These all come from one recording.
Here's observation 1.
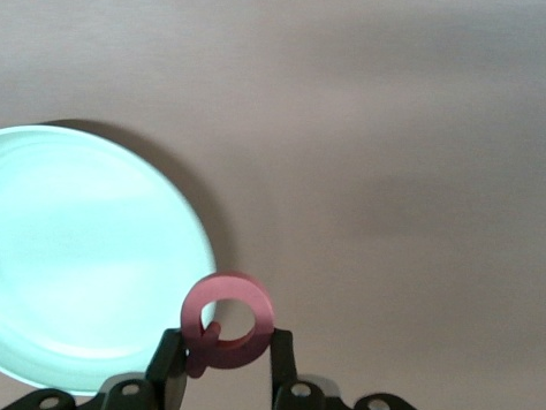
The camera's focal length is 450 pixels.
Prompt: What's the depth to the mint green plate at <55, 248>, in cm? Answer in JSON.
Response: {"estimate_cm": 30.3}

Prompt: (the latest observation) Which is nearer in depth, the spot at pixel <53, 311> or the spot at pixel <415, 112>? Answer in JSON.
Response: {"estimate": "spot at pixel <415, 112>"}

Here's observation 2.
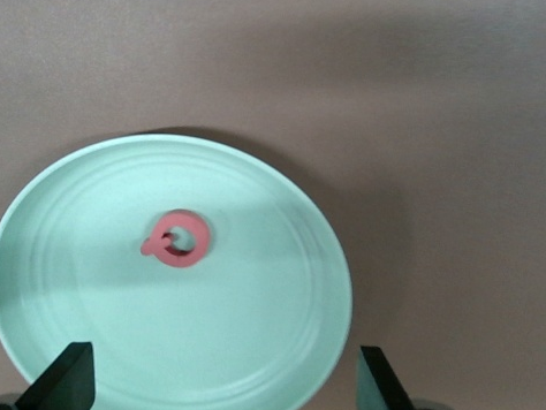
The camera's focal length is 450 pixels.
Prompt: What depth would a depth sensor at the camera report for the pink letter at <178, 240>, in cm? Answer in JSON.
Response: {"estimate_cm": 25.1}

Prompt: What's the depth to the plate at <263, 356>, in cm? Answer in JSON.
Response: {"estimate_cm": 28.0}

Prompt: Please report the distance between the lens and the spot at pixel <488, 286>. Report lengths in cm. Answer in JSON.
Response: {"estimate_cm": 27.7}

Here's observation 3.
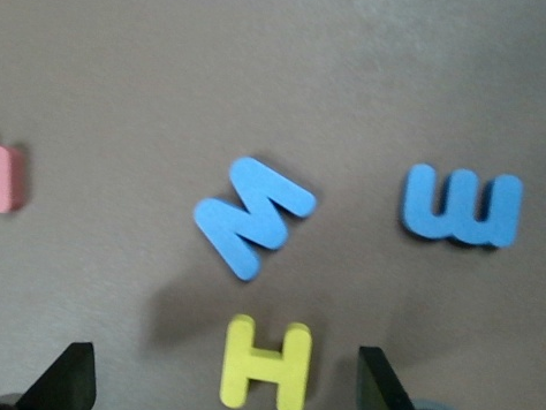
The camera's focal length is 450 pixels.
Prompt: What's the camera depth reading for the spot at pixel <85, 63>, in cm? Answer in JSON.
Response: {"estimate_cm": 16.6}

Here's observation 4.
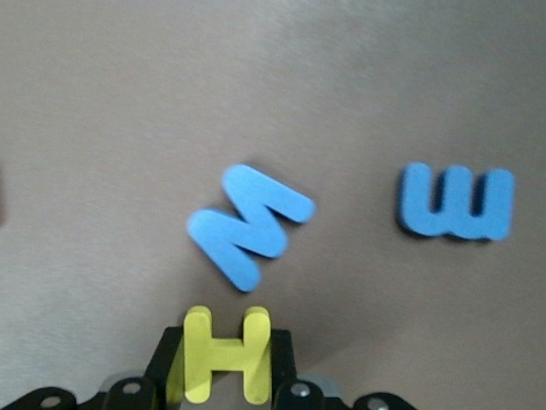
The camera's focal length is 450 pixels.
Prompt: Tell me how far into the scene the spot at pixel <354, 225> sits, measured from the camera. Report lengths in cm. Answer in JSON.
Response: {"estimate_cm": 15.8}

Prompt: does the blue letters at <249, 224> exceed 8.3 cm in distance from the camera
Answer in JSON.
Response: {"estimate": true}

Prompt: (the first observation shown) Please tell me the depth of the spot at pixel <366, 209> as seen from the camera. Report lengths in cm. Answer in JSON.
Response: {"estimate_cm": 29.2}

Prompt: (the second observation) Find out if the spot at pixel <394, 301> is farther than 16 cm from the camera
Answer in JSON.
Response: {"estimate": true}

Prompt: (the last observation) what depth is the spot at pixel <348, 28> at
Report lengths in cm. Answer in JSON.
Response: {"estimate_cm": 15.5}

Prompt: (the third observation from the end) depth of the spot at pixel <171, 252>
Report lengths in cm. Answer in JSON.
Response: {"estimate_cm": 24.8}

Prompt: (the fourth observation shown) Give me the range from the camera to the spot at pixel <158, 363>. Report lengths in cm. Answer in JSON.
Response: {"estimate_cm": 13.4}

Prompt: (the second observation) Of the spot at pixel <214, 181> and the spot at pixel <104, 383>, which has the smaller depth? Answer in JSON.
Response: {"estimate": "spot at pixel <214, 181>"}

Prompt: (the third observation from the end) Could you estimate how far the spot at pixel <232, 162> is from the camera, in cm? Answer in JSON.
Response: {"estimate_cm": 22.9}

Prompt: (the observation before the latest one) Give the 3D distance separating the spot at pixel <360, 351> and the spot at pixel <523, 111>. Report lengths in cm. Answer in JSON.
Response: {"estimate_cm": 9.9}

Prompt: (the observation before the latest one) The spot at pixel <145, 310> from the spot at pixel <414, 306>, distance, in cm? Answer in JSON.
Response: {"estimate_cm": 9.8}

